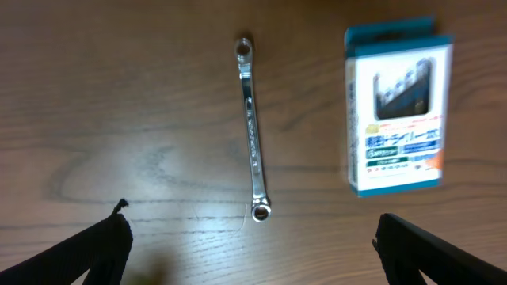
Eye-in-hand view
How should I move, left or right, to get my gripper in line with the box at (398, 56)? Right.
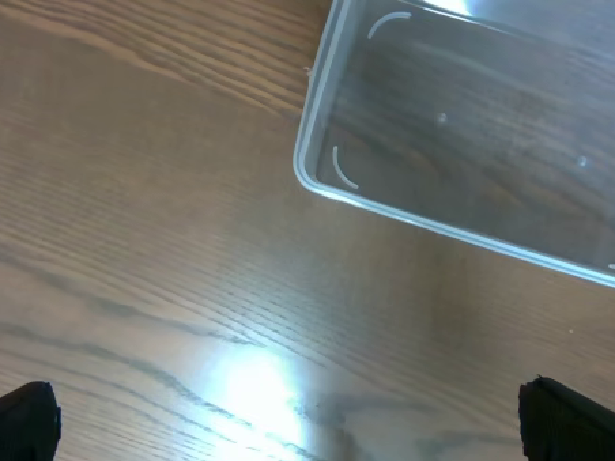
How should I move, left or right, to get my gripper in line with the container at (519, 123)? Right.
